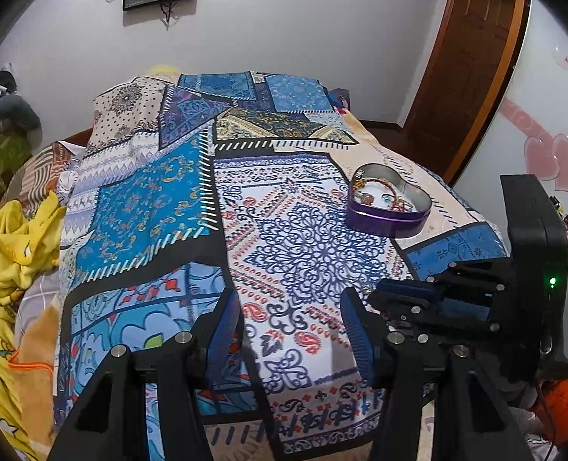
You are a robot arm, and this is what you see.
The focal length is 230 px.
<question>If you stretched a string from the bedspread located at <146, 202> straight to the tin located at <384, 219>, how long would it be? Reply in plain English.</question>
<answer>Around 273 millimeters, point to point.</answer>
<question>Which is closer to the camera if you compare the spot at pixel <169, 155> and the tin located at <384, 219>? Reply in plain English.</question>
<answer>Looks like the tin located at <384, 219>.</answer>
<question>How long would a straight line from the spot at pixel <198, 298> to the spot at pixel <169, 155> be? Reply in plain English.</question>
<answer>Somewhere around 233 millimeters.</answer>
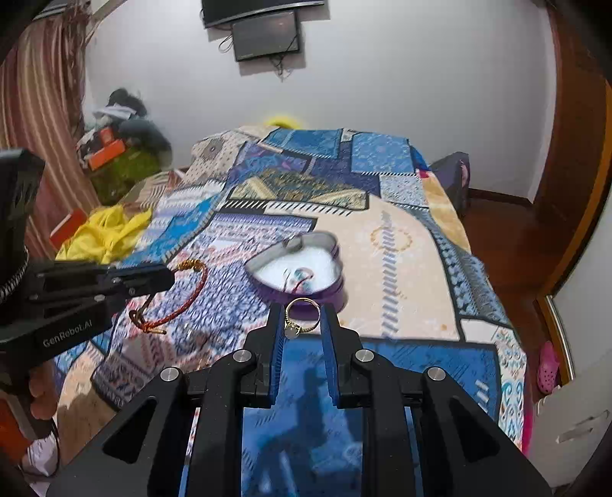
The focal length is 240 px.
<question>If you stretched a string from the purple heart-shaped tin box located at <337, 285> straight to the spot at pixel <356, 431>, how long would it be? Reply in plain English.</question>
<answer>Around 117 millimeters, point to point.</answer>
<question>Which is closer to the camera if you compare the purple heart-shaped tin box located at <337, 285> and the spot at pixel <269, 199>? Reply in plain English.</question>
<answer>Looks like the purple heart-shaped tin box located at <337, 285>.</answer>
<question>How long would a straight line from the spot at pixel <297, 163> to the spot at pixel <369, 88> be? Reply in plain English.</question>
<answer>Somewhere around 926 millimeters.</answer>
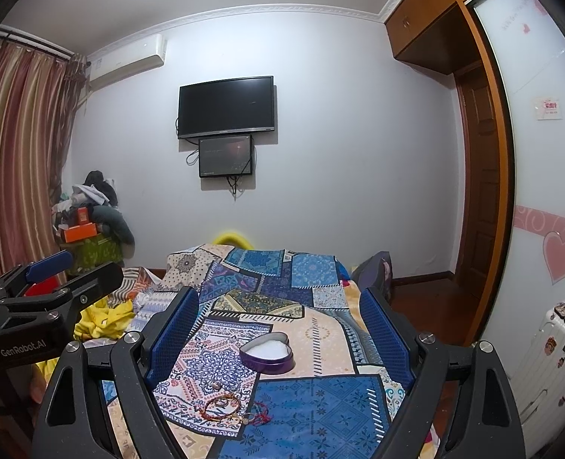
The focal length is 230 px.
<question>If you stretched a string from the spot at pixel <375, 253> straight to the spot at pixel <143, 91>, how long would it be? Reply in plain English.</question>
<answer>Around 2431 millimeters, point to point.</answer>
<question>Which is closer to the camera if you compare the spot at pixel <375, 253> and the spot at pixel <366, 400>? Reply in plain English.</question>
<answer>Looks like the spot at pixel <366, 400>.</answer>
<question>How long would a straight line from the spot at pixel <171, 78> to the spot at pixel <252, 354> be? Reply in plain English.</question>
<answer>Somewhere around 2032 millimeters.</answer>
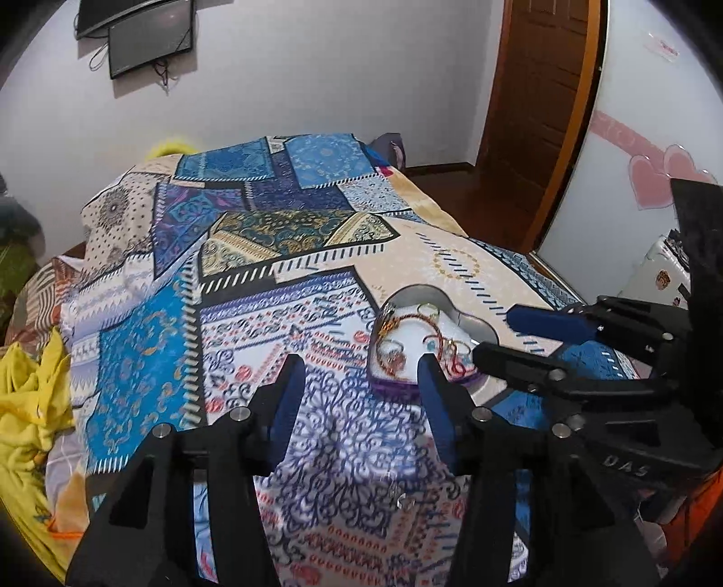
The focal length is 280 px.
<question>If you stretched a string from the bedspread located at <280, 280> straight to the tin located at <486, 328>, how long would it be? Reply in plain English.</question>
<answer>Around 202 millimeters, point to point.</answer>
<question>Which is closer to the camera if you compare the tin located at <486, 328> and the bedspread located at <280, 280>? Reply in plain English.</question>
<answer>Looks like the tin.</answer>
<question>How long would a straight line from the wooden door located at <538, 90> to the spot at pixel <194, 140> be? Reply in plain English.</question>
<answer>Somewhere around 2008 millimeters.</answer>
